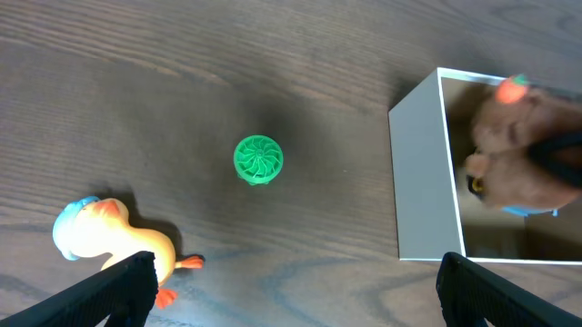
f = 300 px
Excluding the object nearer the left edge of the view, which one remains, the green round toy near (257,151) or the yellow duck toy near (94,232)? The green round toy.
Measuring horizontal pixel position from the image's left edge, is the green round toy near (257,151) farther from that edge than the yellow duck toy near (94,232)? Yes.
